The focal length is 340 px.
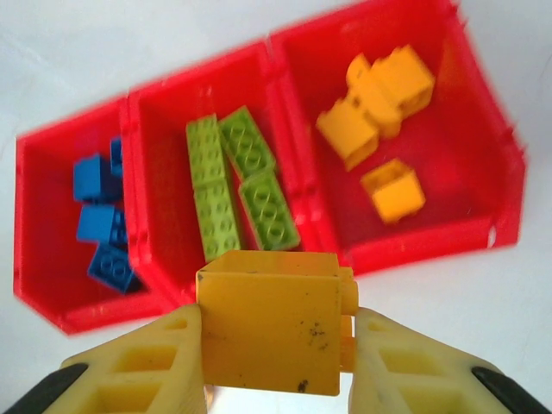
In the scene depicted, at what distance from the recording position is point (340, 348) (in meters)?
0.085

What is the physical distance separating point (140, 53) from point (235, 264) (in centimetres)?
37.8

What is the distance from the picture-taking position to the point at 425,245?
0.220 meters

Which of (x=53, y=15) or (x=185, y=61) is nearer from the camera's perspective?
(x=185, y=61)

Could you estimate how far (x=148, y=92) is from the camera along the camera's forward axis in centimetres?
27.1

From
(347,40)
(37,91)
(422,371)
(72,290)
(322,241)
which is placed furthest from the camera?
(37,91)

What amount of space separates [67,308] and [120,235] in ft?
0.252

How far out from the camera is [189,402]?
0.209 feet

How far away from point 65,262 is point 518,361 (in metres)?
0.372

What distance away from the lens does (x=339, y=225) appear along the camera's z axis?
276 mm

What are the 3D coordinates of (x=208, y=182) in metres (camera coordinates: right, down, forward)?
(-0.058, -0.021, 0.296)

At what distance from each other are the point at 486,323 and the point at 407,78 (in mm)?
185

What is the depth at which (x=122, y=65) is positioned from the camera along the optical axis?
393mm

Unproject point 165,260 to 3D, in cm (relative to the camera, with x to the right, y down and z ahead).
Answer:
(-7.9, 3.8, 24.5)

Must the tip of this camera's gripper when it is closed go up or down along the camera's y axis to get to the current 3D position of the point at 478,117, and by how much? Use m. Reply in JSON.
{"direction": "up", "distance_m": 0.088}

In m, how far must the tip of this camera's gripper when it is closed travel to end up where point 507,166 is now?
0.171

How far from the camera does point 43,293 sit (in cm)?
28.7

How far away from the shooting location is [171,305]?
0.257 m

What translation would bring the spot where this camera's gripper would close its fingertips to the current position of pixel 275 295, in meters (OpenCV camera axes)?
(-0.001, -0.011, -0.006)

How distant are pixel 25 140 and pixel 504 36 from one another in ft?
1.363

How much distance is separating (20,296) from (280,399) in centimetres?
22.3

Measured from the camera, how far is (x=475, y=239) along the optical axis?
0.216 metres

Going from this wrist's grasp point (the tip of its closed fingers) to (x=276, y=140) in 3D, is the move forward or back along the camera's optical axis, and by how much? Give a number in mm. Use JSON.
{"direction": "forward", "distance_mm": 133}

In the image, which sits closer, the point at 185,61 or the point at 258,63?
the point at 258,63

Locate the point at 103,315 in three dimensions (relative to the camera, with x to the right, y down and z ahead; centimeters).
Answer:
(-13.9, 8.8, 27.5)

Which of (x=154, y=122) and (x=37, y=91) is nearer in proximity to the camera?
(x=154, y=122)

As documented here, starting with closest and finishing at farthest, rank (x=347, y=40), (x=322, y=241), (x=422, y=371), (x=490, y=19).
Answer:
(x=422, y=371) < (x=322, y=241) < (x=347, y=40) < (x=490, y=19)
